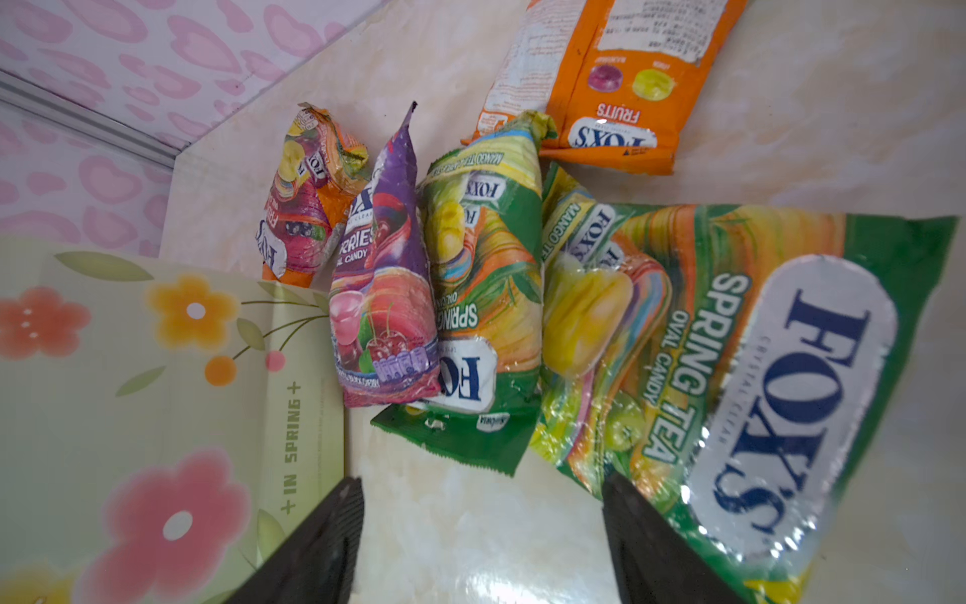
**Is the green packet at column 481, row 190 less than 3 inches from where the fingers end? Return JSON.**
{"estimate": false}

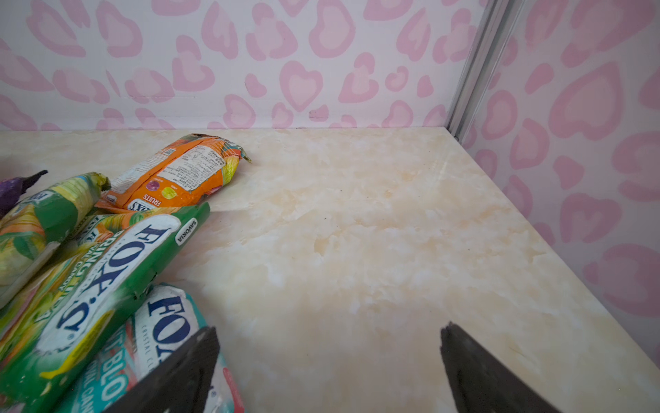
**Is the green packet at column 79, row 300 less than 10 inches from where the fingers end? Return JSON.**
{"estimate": true}

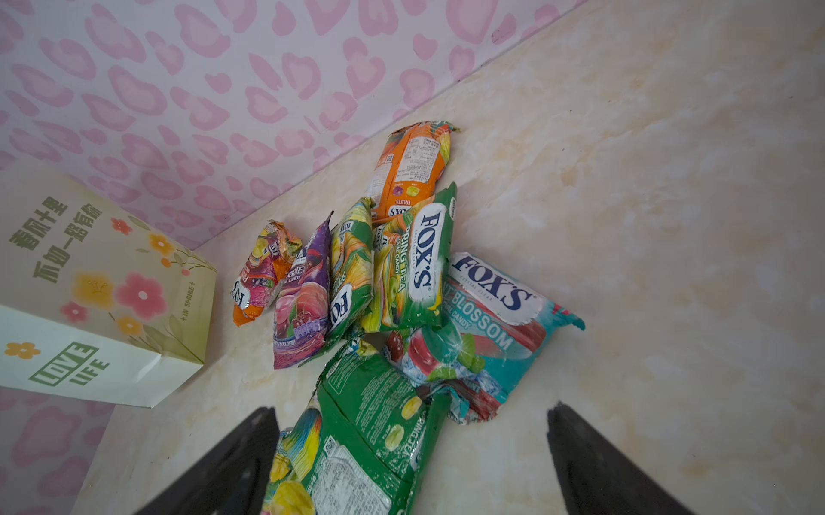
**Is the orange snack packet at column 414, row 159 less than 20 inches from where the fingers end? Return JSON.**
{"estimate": true}

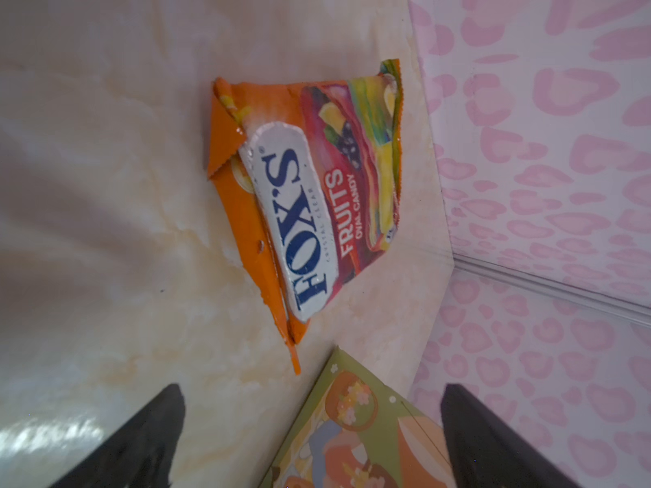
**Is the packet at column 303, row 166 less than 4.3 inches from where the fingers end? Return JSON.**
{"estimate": true}

